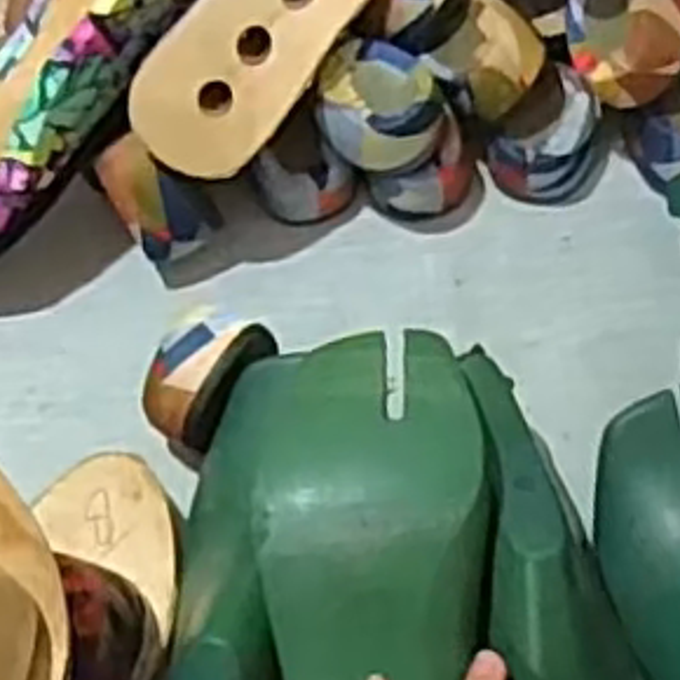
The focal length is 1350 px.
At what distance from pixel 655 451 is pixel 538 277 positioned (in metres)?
0.12

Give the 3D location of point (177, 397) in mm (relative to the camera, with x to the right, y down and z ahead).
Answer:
(-69, 24, 574)

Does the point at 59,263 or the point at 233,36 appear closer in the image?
the point at 233,36

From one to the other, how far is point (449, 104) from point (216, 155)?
0.366 ft

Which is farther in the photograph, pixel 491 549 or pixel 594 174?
pixel 594 174

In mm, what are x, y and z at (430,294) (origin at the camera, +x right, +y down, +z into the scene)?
(43, -22, 634)

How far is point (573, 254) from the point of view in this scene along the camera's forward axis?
63.6cm

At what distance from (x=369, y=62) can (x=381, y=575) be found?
256 millimetres

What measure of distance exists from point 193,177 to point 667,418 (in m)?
0.23

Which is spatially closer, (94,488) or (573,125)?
(94,488)

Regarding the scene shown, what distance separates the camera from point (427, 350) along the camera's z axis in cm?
51.8

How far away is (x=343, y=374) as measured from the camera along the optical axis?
512 millimetres

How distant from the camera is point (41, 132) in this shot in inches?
23.54

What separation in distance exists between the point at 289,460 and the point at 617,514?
0.15m

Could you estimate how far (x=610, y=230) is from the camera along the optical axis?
63.8 cm

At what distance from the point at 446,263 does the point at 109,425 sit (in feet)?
0.57

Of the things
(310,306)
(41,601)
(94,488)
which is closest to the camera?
(41,601)

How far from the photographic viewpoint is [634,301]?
0.62m

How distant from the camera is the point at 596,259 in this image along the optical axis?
0.63 metres

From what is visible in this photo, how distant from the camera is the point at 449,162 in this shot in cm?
63.6

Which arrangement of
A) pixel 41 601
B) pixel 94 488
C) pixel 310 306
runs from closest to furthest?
pixel 41 601, pixel 94 488, pixel 310 306

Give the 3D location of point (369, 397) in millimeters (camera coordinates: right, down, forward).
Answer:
(11, 21, 499)

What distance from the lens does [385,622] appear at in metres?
0.47
